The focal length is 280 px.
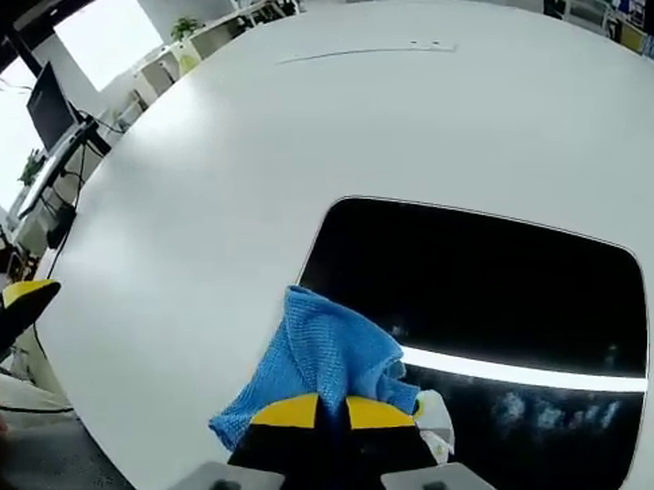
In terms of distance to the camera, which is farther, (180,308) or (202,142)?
(202,142)

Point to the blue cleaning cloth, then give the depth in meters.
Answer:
(321, 363), 0.107 meters

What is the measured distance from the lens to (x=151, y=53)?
3221 mm

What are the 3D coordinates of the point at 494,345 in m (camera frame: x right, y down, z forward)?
(0.087, 0.049, 0.119)

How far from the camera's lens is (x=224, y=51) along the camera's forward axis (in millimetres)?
744

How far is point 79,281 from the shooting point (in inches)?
10.78

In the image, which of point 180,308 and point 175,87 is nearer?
point 180,308

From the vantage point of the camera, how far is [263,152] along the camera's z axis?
0.892ft

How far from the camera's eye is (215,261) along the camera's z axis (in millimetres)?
208

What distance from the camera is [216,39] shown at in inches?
116.25

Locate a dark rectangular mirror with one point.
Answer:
(504, 318)

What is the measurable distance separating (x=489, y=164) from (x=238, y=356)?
22.8 cm

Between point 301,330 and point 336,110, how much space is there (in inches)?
9.76

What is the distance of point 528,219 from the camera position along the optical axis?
155 mm

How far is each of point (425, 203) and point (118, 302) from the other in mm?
288

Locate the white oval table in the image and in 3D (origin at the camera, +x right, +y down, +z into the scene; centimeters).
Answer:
[220, 173], at (-10.9, -7.6, 27.4)

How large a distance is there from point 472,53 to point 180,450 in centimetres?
56.8

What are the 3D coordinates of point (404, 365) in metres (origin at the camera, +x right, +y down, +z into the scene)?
(0.040, 0.060, 0.128)

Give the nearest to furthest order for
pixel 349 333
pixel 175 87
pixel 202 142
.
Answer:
pixel 349 333
pixel 202 142
pixel 175 87

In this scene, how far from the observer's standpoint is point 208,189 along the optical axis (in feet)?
0.868
